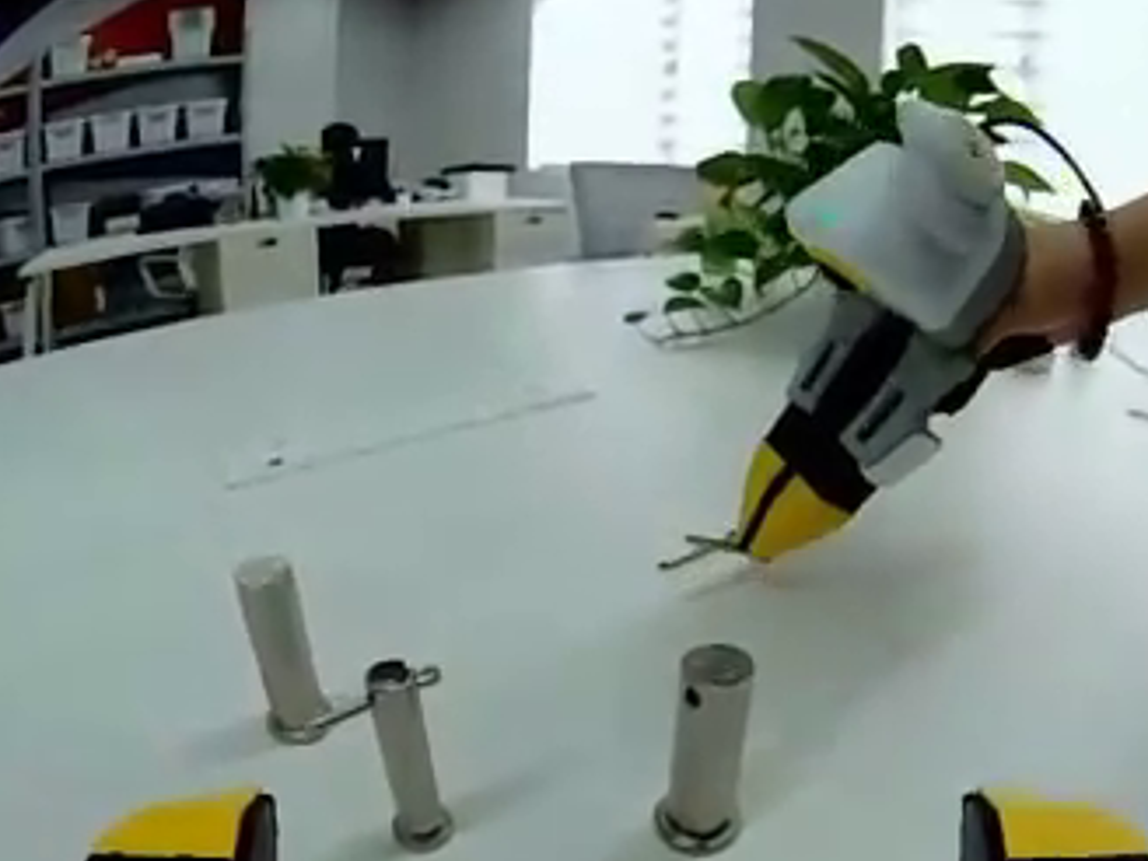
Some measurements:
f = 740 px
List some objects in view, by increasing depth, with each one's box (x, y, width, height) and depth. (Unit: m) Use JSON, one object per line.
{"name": "green potted plant", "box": [665, 38, 389, 298], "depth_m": 0.769}
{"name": "green potted plant", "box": [256, 144, 76, 73], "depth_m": 2.979}
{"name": "white storage bin", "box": [168, 7, 49, 56], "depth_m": 3.842}
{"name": "white storage bin", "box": [136, 102, 42, 45], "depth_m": 3.859}

